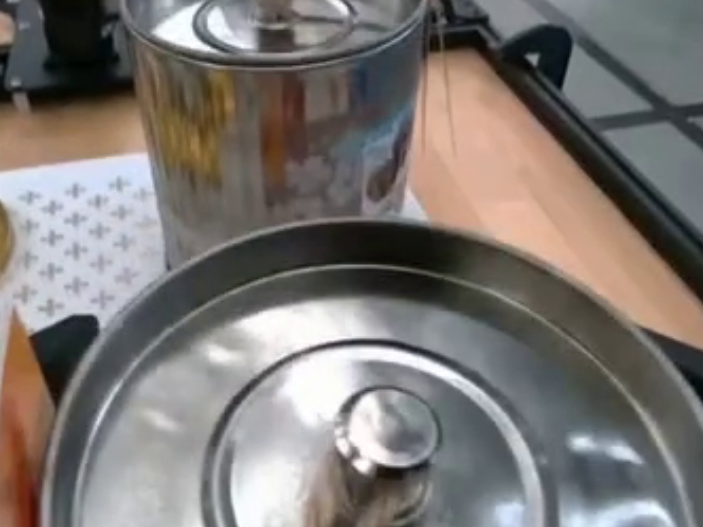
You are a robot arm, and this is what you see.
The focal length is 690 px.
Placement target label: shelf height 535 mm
Q1. Of the silvery lidded pot seen at <388, 447> and point <672, 62>, which has the smaller depth?
A1. the silvery lidded pot seen at <388, 447>

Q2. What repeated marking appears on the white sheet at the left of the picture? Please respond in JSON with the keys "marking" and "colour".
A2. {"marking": "small crosses", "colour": "grey"}

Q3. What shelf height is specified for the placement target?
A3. 535 mm

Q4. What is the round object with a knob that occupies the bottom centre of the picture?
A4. A metal pot lid

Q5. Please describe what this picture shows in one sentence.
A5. The picture shows two shiny metal containers with lids on a light wooden surface, seen from close above, with a patterned white sheet beneath the one farther away.

